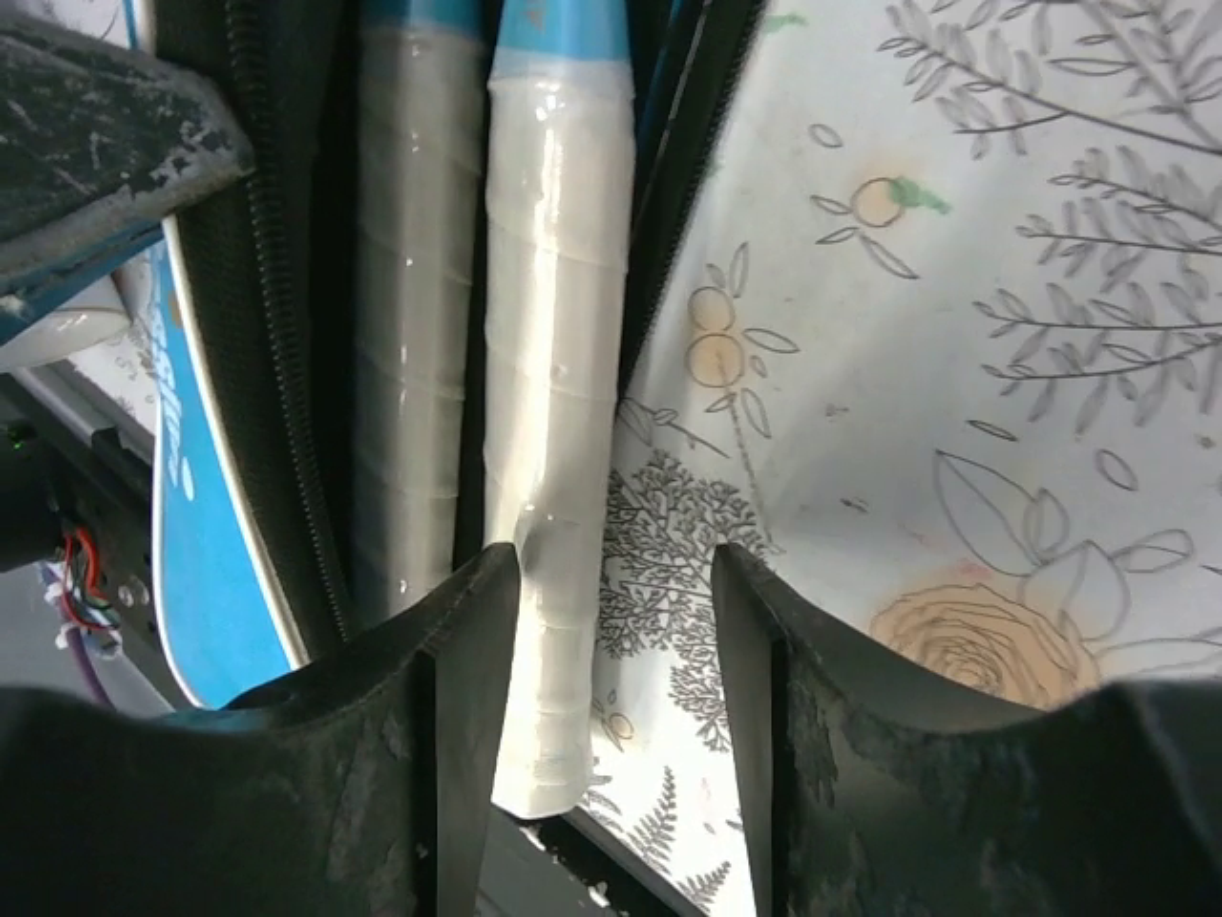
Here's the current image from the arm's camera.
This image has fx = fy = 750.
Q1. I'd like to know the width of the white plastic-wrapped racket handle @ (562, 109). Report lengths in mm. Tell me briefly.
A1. The physical width of the white plastic-wrapped racket handle @ (562, 109) comes out to 25 mm.

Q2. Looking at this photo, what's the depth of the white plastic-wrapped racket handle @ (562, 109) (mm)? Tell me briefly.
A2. The range from the camera to the white plastic-wrapped racket handle @ (562, 109) is 122 mm.

